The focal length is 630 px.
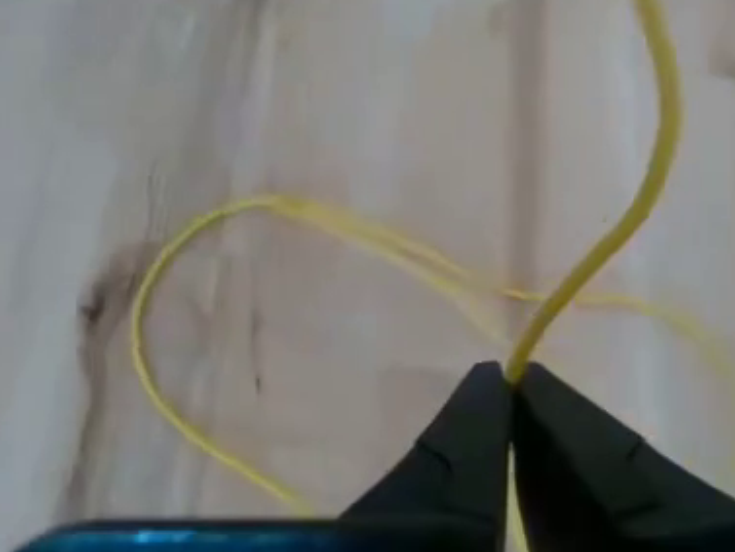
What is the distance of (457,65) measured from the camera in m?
0.236

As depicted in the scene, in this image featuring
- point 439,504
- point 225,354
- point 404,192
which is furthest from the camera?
point 404,192

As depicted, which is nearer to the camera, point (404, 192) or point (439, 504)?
point (439, 504)

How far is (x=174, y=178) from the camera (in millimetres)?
210

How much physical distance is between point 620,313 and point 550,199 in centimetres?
4.6

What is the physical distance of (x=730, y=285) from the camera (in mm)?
212

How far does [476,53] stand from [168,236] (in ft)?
0.426

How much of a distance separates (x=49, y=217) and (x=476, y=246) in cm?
13.1

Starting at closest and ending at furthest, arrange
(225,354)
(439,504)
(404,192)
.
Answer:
(439,504) < (225,354) < (404,192)

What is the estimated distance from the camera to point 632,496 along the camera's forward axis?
0.195 ft

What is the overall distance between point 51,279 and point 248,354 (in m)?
0.061

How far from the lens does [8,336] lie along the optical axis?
189 millimetres

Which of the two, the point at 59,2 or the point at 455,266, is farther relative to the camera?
the point at 59,2

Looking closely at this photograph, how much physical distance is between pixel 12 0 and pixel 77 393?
5.44 inches

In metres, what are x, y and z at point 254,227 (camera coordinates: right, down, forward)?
(-0.035, -0.015, 0.206)

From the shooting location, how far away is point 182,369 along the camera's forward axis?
0.618ft

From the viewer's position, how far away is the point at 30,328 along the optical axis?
0.190 m

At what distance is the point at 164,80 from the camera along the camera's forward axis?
0.731 feet

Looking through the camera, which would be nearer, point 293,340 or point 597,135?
point 293,340

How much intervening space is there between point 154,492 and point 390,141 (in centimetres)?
13.1

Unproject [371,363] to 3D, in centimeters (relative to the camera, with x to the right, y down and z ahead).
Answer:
(0.2, 2.6, 19.3)

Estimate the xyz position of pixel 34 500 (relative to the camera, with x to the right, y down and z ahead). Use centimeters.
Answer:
(-8.5, 5.8, 17.3)

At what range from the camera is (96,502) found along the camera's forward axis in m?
0.173
